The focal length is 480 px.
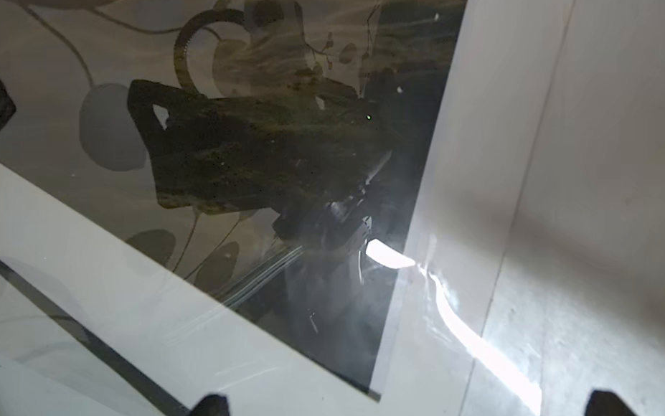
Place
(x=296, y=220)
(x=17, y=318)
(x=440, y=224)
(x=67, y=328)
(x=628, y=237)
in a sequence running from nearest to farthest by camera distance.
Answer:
(x=628, y=237)
(x=440, y=224)
(x=296, y=220)
(x=67, y=328)
(x=17, y=318)

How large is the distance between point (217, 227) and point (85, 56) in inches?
3.91

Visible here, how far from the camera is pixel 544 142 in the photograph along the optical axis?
0.117 m

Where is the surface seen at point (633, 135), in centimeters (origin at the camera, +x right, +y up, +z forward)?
(7.3, 1.6, 10.5)

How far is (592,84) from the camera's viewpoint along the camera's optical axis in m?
0.108

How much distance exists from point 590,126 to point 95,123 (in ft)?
0.667

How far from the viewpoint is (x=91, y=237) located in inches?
9.58

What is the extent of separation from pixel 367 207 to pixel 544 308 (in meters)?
0.058

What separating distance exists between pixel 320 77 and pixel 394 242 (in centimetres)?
5.5

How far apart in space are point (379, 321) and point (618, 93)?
95 mm

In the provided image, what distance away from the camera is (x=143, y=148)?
210 mm

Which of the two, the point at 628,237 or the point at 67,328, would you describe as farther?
the point at 67,328

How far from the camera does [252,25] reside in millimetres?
166

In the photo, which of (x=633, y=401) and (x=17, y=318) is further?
(x=17, y=318)

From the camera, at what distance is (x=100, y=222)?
0.237 meters

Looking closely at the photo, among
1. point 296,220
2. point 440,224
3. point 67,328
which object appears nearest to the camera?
point 440,224

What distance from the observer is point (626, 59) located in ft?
0.337

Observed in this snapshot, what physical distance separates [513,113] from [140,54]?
15.2 cm

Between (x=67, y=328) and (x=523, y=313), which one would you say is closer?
(x=523, y=313)

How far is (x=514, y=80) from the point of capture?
0.390ft

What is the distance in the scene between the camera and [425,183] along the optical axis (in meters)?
0.139

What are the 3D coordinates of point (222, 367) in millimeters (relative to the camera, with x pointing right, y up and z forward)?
(-40, -57, 204)

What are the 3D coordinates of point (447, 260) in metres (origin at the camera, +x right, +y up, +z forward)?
(0.035, -0.014, 0.140)
